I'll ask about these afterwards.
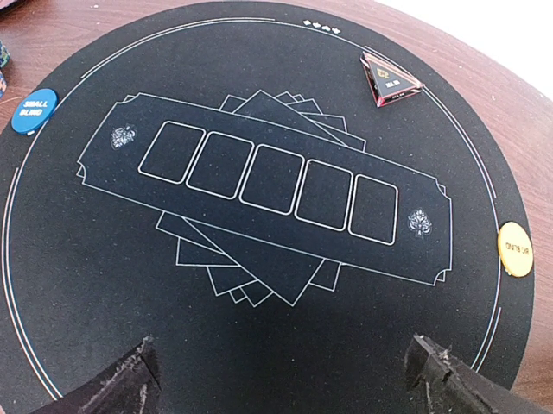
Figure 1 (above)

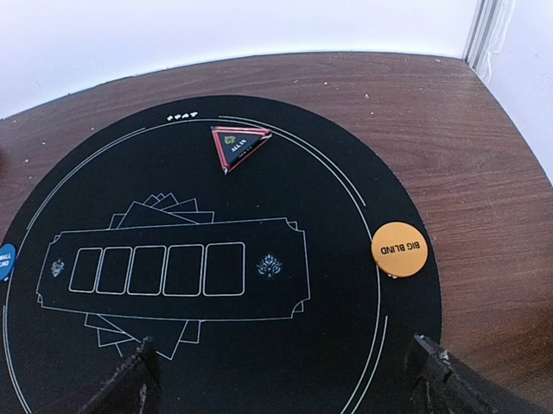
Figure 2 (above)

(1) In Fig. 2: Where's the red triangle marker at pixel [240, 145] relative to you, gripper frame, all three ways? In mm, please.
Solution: Left 44 millimetres, up 25 millimetres and forward 233 millimetres
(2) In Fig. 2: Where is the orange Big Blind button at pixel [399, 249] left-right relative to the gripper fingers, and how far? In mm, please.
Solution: Right 94 millimetres
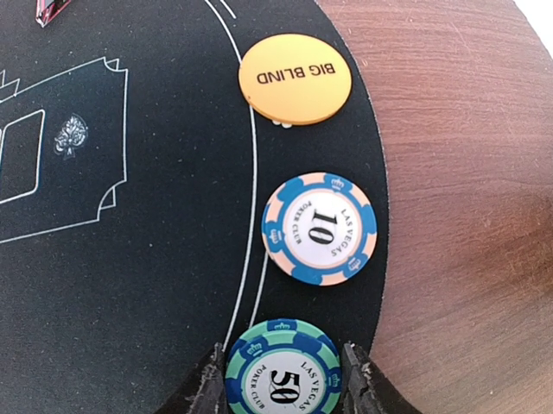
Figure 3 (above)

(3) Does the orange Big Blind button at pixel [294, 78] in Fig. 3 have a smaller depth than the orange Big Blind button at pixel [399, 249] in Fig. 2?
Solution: Yes
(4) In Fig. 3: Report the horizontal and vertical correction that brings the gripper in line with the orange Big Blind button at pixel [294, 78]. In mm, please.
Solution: Right 4 millimetres and up 89 millimetres
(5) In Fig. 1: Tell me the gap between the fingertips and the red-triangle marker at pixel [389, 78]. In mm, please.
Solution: 250 millimetres
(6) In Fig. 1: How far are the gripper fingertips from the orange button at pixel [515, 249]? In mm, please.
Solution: 222 millimetres
